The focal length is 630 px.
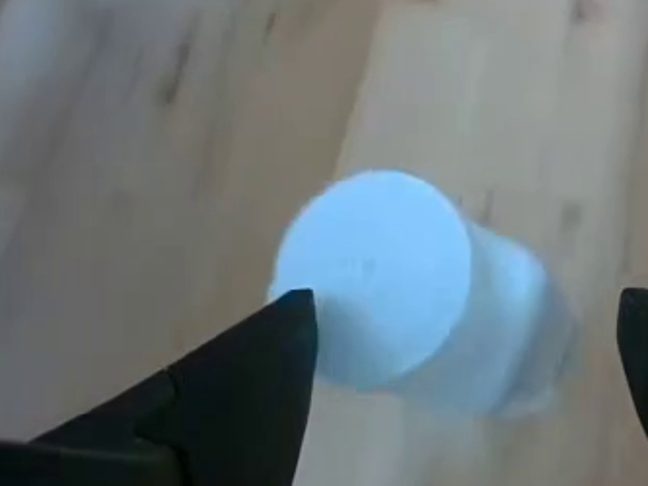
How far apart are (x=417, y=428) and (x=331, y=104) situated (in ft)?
0.384

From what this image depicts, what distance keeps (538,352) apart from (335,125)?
4.52 inches

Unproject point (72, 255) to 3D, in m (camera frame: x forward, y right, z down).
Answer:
(0.255, -0.094, 0.004)

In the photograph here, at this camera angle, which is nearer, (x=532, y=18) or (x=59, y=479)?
(x=59, y=479)

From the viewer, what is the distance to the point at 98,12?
0.294 metres

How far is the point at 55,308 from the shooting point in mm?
250

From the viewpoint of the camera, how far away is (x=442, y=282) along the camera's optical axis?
106 millimetres

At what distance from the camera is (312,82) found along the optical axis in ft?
0.775

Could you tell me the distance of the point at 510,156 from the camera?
7.78 inches

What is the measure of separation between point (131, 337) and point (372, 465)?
0.098 meters

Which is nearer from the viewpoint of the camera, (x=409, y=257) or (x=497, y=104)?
(x=409, y=257)

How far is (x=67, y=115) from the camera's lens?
0.917 feet

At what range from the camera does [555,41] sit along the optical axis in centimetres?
20.3

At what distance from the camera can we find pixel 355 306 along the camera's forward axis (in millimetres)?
111

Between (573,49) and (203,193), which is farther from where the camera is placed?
(203,193)

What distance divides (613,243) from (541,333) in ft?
0.166

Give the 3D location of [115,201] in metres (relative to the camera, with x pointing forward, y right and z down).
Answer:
(0.255, -0.079, -0.017)

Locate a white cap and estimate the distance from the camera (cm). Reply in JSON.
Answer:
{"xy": [399, 292], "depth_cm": 10.8}
